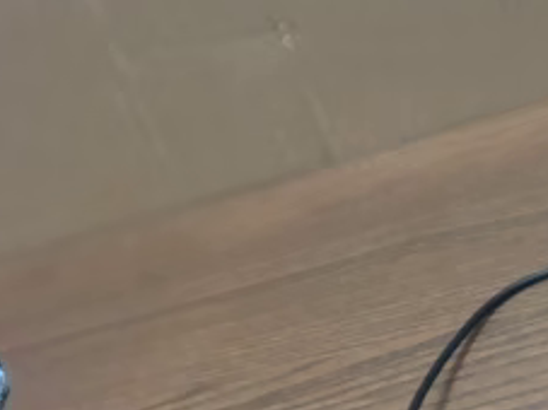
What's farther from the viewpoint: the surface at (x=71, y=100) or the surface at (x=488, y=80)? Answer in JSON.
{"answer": "surface at (x=71, y=100)"}

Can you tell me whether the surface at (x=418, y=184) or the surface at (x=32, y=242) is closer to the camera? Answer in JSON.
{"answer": "surface at (x=418, y=184)"}

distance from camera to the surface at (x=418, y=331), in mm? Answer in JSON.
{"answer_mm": 424}

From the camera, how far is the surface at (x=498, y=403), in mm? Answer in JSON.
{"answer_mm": 353}

